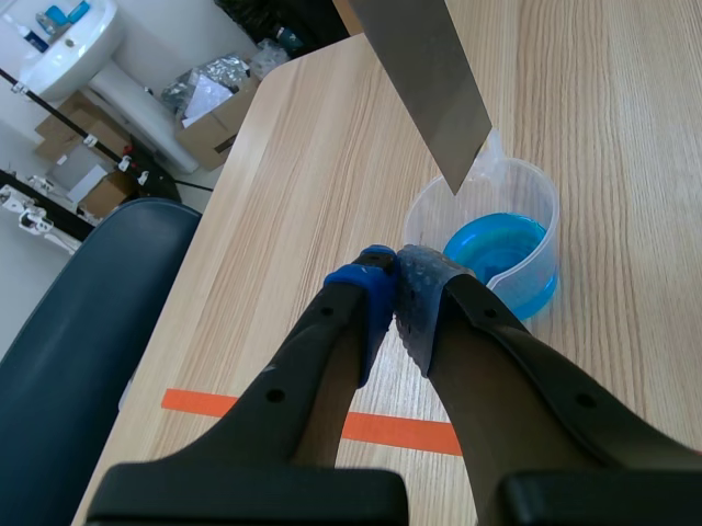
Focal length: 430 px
- Find the distance between the surface at (230, 305) and the camera. Round it. Use a full sentence.
- As far as I can tell, the surface at (230, 305) is 0.5 meters from the camera.
- i need the depth for the surface at (487, 49)
Round it. Use a full sentence.
- Along the camera's viewing axis, the surface at (487, 49) is 0.5 meters out.
- please estimate depth for the surface at (218, 173)
Round it. Use a full sentence.
- The camera's distance to the surface at (218, 173) comes out to 2.1 meters.
